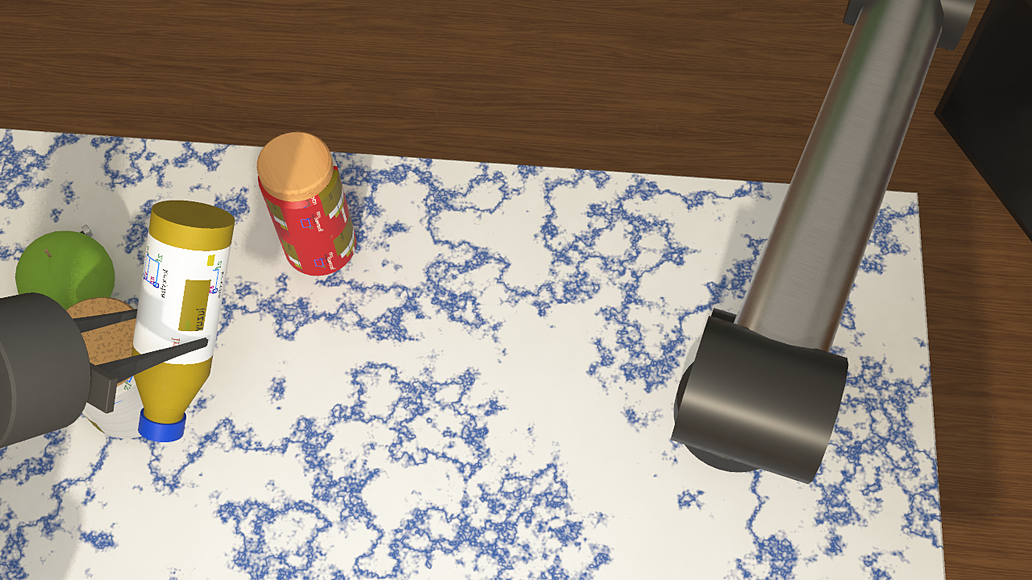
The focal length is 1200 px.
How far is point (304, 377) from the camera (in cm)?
101.5
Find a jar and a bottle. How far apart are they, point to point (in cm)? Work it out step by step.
Jar: at (306, 203), depth ≈ 95.3 cm
Bottle: at (179, 308), depth ≈ 75.2 cm
Difference across the image ≈ 9.3 cm
Depth difference = 95.3 - 75.2 = 20.1 cm
Distance = √(difference across the image² + depth difference²) = √(9.3² + 20.1²) = 22.1 cm
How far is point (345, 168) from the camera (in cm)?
111.2
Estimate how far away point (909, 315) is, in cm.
103.4
